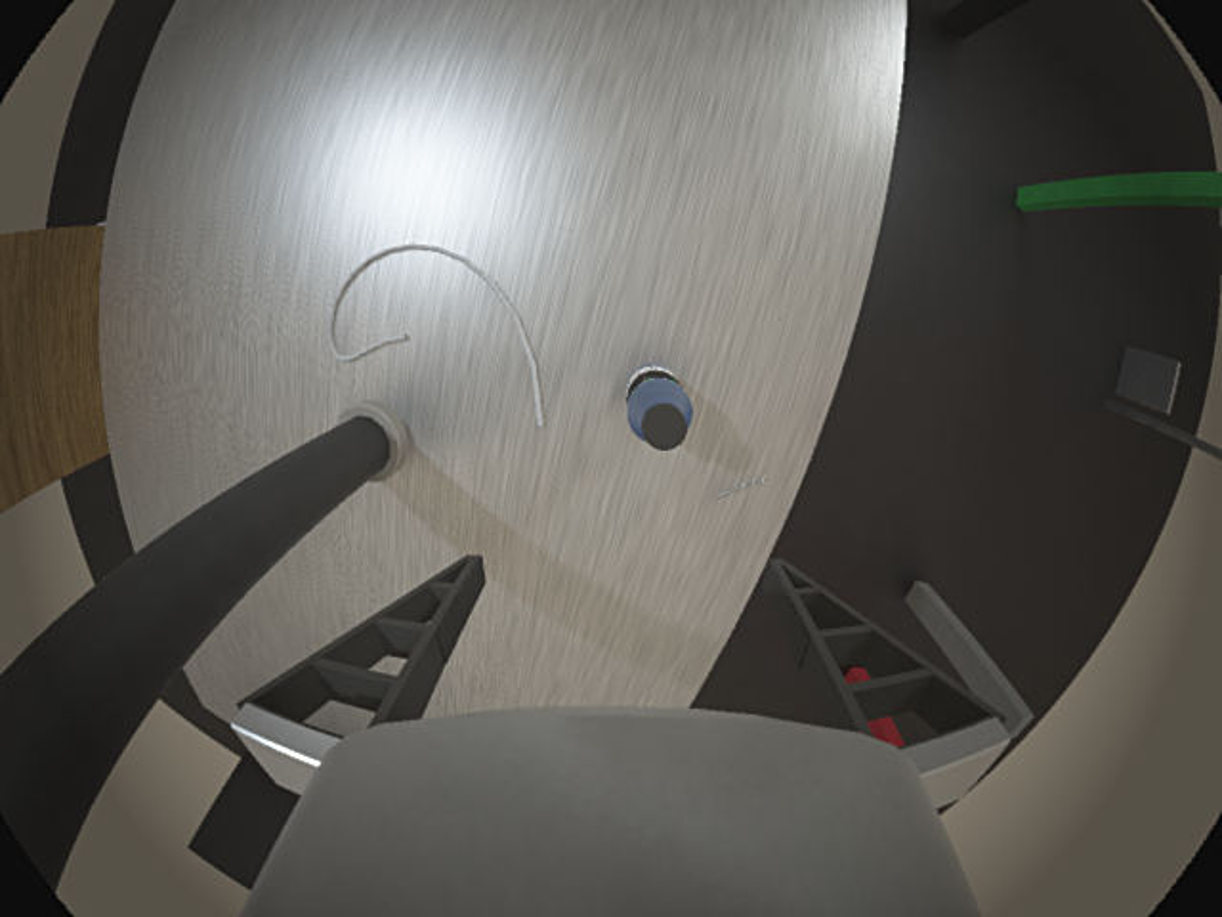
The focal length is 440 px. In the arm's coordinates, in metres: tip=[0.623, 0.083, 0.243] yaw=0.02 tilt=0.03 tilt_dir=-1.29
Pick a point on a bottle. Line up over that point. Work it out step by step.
Bottle: pixel (661, 417)
Going straight down, the gripper lands at: (624, 371)
Error right in the image ≈ 0.024 m
Error up in the image ≈ -0.009 m
Image right, in the arm's axes = (cos(yaw), sin(yaw)) = (cos(0.02), sin(0.02)) = (1.000, 0.020)
Image up, in the arm's axes = (-sin(yaw), cos(yaw)) = (-0.020, 1.000)
Move = error right · image right + error up · image up = 0.024 · (1.000, 0.020) + (-0.009) · (-0.020, 1.000) = (0.024, -0.009) m
New position = tip + move = (0.623, 0.083) + (0.024, -0.009) = (0.647, 0.074) m
Distance to move = √(0.024² + (-0.009)²) = 0.026 m
Lined up to begin with (within 0.02 m)? 0.026 ≥ 0.02, so no
